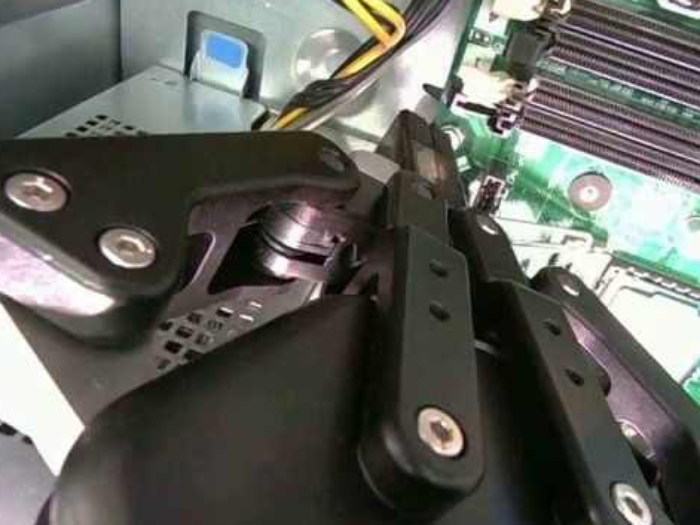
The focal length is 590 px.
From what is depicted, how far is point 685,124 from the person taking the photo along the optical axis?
0.484ft

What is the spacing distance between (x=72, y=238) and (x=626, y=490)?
75mm

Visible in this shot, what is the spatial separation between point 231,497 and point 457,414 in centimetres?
2.9

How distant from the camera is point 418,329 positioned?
83mm

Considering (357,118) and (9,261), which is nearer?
(9,261)

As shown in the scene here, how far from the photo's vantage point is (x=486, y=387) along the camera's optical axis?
92 mm

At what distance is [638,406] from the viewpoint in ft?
0.348

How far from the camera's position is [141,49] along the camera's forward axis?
7.74 inches

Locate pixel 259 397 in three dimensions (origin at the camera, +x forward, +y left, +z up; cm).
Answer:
(7.0, 1.1, -1.6)

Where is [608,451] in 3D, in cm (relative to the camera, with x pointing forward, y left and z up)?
(7.7, -3.5, -2.5)

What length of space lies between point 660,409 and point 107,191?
0.098 metres

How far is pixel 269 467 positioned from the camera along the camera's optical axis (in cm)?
6.3

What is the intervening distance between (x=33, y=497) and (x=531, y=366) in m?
0.076

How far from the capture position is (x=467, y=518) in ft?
0.223

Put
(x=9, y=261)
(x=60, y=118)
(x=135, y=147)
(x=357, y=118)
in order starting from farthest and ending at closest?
(x=357, y=118)
(x=60, y=118)
(x=135, y=147)
(x=9, y=261)

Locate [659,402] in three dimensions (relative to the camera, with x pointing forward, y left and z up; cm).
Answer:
(10.3, -5.5, -2.5)

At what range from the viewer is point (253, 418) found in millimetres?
67

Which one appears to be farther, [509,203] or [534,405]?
[509,203]

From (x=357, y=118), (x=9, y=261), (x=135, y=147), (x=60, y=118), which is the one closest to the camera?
(x=9, y=261)

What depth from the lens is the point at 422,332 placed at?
83 mm

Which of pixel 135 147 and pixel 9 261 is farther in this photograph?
pixel 135 147

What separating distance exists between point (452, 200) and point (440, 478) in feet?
0.287

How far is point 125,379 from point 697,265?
0.541 feet
